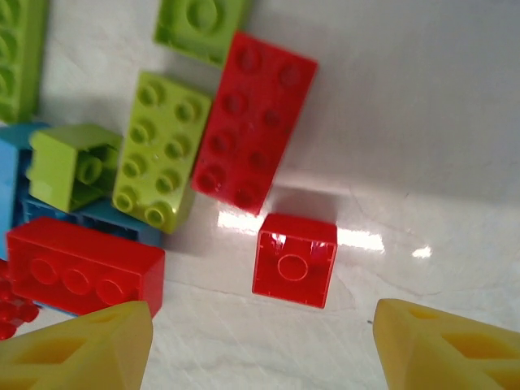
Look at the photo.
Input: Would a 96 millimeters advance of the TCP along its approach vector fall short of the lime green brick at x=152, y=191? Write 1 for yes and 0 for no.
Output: 0
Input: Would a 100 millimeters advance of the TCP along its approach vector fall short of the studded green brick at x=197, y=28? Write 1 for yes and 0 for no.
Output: 0
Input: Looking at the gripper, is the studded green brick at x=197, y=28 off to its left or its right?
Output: left
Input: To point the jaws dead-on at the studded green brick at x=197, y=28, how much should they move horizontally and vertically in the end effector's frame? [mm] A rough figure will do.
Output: left: 24 millimeters and up: 76 millimeters
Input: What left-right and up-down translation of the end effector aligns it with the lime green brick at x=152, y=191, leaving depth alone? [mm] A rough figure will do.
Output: left: 47 millimeters and up: 13 millimeters
